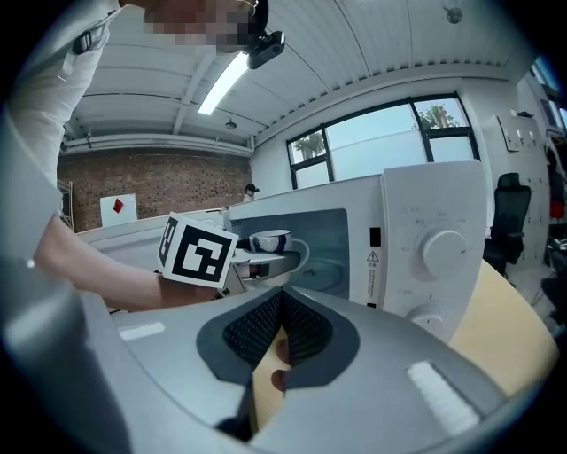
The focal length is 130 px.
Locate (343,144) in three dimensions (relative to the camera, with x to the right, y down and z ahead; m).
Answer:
(1.064, -1.457, 2.092)

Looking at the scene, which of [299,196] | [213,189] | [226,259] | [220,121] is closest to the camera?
[226,259]

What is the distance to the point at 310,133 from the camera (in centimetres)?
241.8

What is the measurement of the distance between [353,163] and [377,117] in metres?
0.929

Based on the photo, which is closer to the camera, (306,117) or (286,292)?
(286,292)

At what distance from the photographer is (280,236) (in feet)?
0.712

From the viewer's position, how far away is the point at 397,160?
5.213ft

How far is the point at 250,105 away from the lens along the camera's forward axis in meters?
1.854

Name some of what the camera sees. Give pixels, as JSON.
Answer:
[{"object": "control panel", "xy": [442, 203]}]

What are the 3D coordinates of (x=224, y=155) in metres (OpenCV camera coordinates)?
(-1.430, -1.654, 2.842)

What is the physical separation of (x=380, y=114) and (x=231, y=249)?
2.842m

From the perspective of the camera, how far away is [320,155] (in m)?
2.421

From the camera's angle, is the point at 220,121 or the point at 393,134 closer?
the point at 393,134

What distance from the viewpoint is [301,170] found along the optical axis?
9.096 feet

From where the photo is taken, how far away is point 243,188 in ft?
10.626

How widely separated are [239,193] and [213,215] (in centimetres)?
311.1

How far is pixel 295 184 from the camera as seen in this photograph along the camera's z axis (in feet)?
9.412

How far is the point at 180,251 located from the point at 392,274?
0.210 metres
